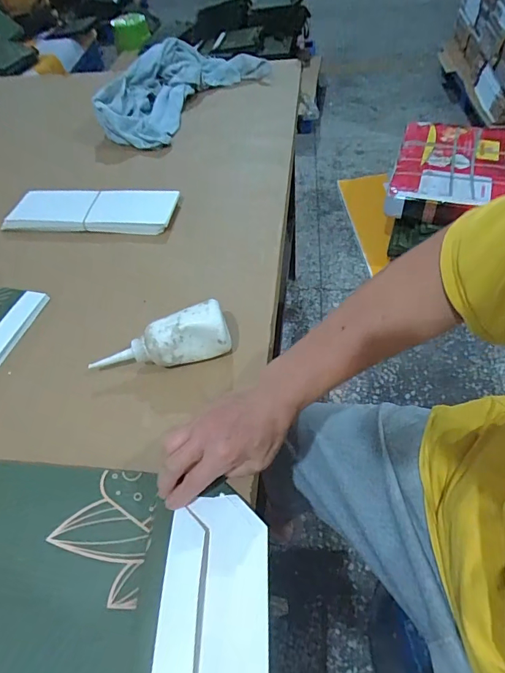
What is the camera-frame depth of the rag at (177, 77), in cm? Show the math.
Edges: (114, 142), (246, 54)
True size across the line of sight ≈ 34.7 cm
Size in the image = √((246 − 114)² + (142 − 54)²) = 159 px
Focal length ≈ 430 px
Distance = focal length × true size / size in the image = 430 × 34.7 / 159 = 93.8 cm
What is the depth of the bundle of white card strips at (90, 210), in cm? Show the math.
Edges: (8, 214), (173, 214)
True size across the line of sight ≈ 27.5 cm
Size in the image = 173 − 8 = 165 px
Distance = focal length × true size / size in the image = 430 × 27.5 / 165 = 71.7 cm
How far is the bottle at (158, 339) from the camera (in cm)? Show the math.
Edges: (88, 368), (225, 320)
True size across the line of sight ≈ 17.0 cm
Size in the image = √((225 − 88)² + (368 − 320)²) = 145 px
Distance = focal length × true size / size in the image = 430 × 17.0 / 145 = 50.4 cm
